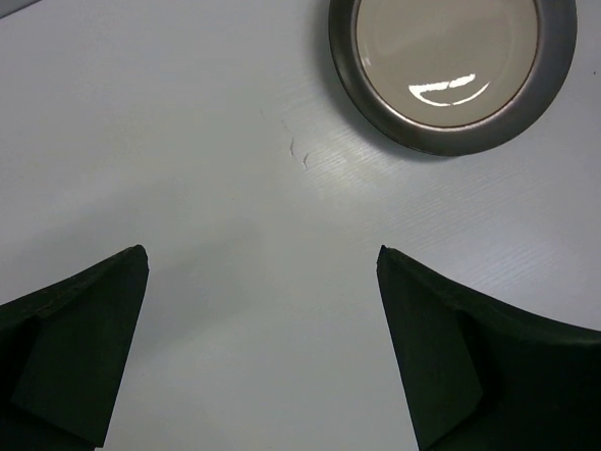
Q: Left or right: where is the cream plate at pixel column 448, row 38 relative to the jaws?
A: right
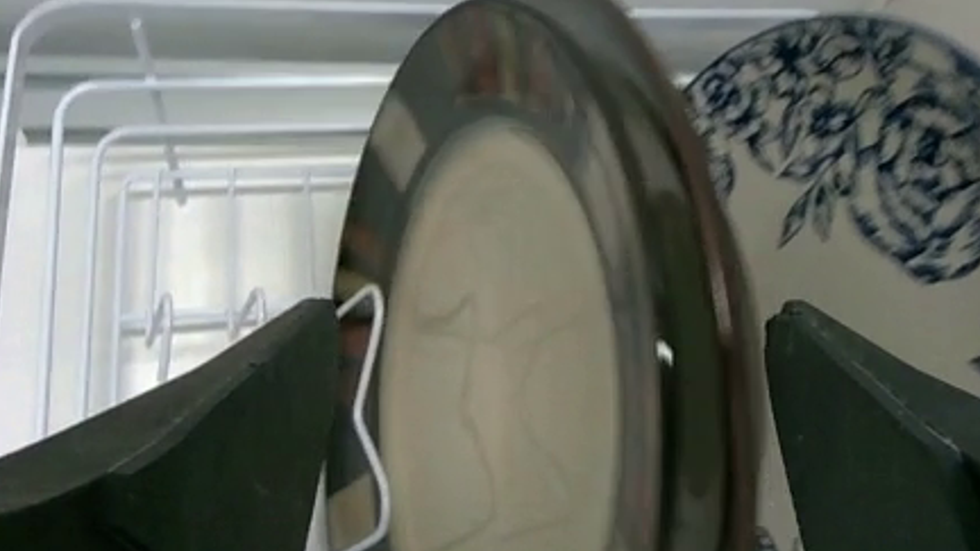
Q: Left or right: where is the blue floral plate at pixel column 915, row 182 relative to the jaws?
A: right
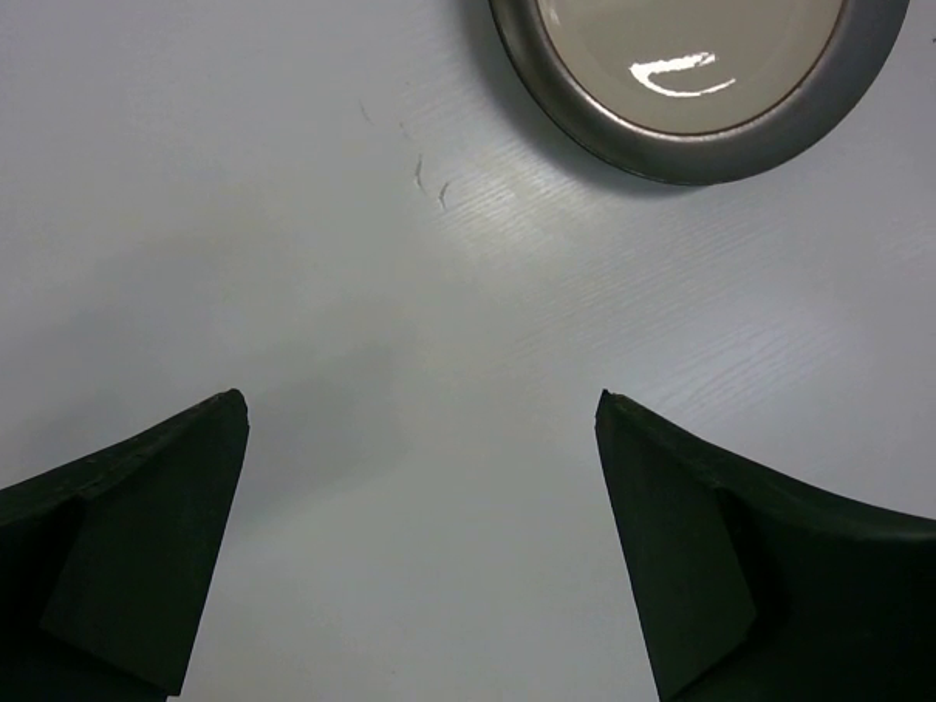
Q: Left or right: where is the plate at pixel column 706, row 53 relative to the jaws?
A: right
